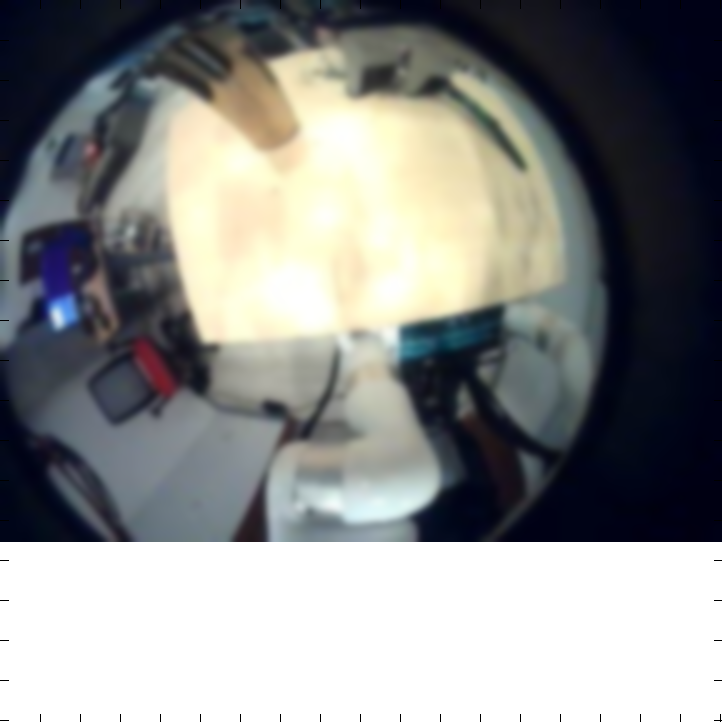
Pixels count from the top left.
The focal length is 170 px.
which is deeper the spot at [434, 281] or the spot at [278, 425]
The spot at [278, 425]
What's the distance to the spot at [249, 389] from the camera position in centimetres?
141.0 cm
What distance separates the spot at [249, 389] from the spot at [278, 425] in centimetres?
46.0 cm
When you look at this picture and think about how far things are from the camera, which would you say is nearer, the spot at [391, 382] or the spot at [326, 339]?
The spot at [391, 382]
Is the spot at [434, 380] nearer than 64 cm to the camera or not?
Yes
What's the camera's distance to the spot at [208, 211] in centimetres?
32.7 cm
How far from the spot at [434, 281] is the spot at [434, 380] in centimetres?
31.8 cm
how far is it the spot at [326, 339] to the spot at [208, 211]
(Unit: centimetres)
97.9 cm
